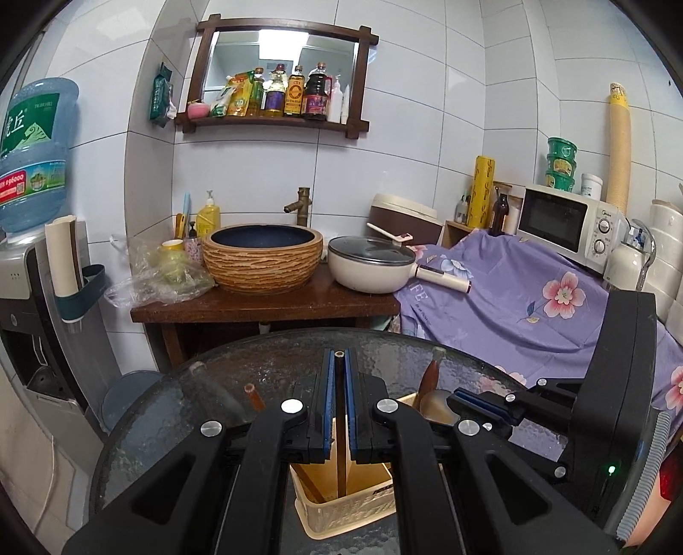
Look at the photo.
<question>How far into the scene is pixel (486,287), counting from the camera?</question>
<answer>Approximately 783 millimeters</answer>
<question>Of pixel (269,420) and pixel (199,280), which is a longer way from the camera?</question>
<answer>Pixel (199,280)</answer>
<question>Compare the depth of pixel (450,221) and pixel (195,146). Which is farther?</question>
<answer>Pixel (450,221)</answer>
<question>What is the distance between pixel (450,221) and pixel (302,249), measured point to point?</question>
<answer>Approximately 889 millimeters</answer>
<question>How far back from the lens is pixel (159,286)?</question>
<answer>Approximately 617 millimeters</answer>
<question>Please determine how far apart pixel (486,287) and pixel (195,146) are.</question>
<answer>Approximately 1201 millimeters</answer>
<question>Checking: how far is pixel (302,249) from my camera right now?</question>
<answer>Approximately 699 millimeters</answer>
